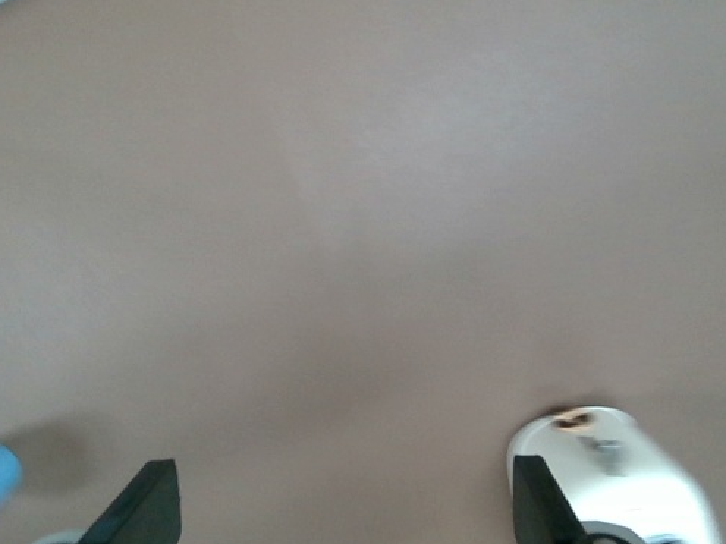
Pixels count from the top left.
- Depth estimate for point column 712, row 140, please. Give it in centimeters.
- about 56.0 centimeters
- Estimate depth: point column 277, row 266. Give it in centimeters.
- about 60.4 centimeters
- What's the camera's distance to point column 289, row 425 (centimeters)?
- about 62.9 centimeters
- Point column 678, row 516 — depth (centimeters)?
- about 45.7 centimeters
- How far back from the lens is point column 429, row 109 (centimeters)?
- about 57.2 centimeters
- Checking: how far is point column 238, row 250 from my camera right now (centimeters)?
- about 60.3 centimeters
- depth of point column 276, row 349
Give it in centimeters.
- about 61.7 centimeters
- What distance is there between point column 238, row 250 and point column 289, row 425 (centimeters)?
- about 20.0 centimeters
